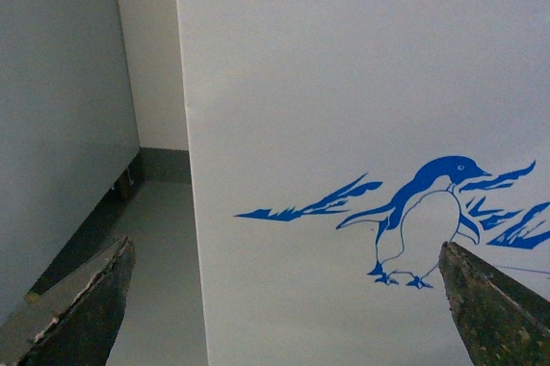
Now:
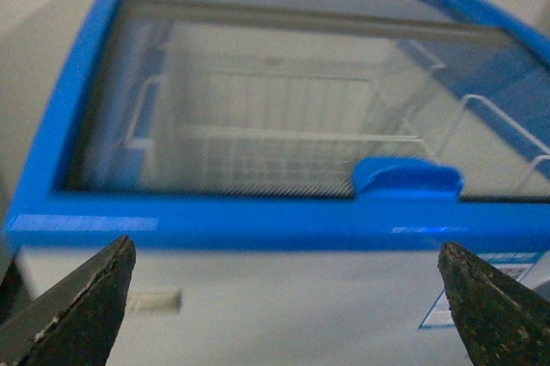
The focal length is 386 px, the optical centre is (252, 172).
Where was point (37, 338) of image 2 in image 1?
on the gripper
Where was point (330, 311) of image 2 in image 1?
hidden
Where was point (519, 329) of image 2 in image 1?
on the gripper
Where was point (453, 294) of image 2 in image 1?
on the gripper
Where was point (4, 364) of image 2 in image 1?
on the gripper
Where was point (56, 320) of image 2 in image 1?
on the gripper
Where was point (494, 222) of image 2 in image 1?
out of view
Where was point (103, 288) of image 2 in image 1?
on the gripper
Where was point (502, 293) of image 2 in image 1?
on the gripper
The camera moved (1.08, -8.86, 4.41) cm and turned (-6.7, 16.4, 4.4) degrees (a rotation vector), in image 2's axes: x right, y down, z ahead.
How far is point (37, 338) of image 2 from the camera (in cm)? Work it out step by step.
Same point in image 1: it moves with the camera, so can't triangulate
Depth by eye ≈ 6.4 cm
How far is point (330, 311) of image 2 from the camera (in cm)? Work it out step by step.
Same point in image 1: hidden, so can't triangulate
Depth by eye ≈ 29.8 cm
